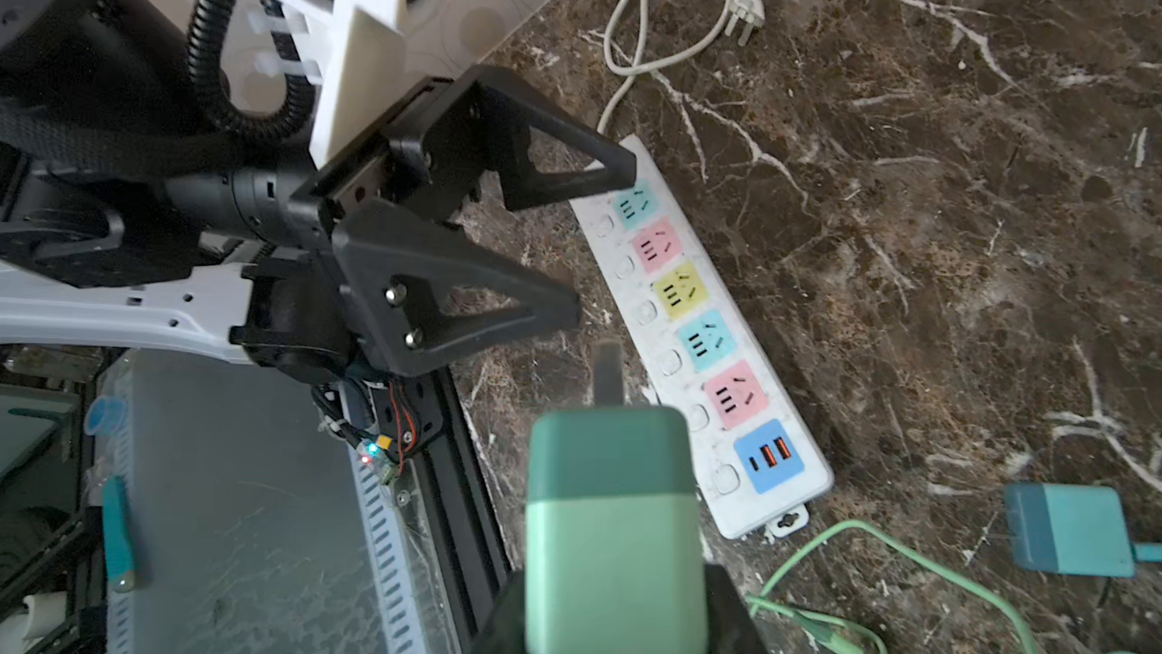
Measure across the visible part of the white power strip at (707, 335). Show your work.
Physical size ≈ 7.7 cm
Opposite edges: (645, 366), (743, 318)
Size in pixels = √((743 - 645)² + (366 - 318)²) = 109 px
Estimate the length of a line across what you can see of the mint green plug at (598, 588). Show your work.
Physical size ≈ 2.6 cm
Opposite edges: (525, 588), (704, 588)
Size in pixels = 704 - 525 = 179 px
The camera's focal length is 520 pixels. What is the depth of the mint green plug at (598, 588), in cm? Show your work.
Distance from the camera = focal length × physical size / size in pixels = 520 × 2.6 / 179 = 7.6 cm
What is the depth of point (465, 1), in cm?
60.7
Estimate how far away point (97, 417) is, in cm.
67.5
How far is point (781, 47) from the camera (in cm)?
45.1
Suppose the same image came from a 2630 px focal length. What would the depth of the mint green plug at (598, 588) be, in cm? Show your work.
Distance from the camera = focal length × physical size / size in pixels = 2630 × 2.6 / 179 = 38.2 cm
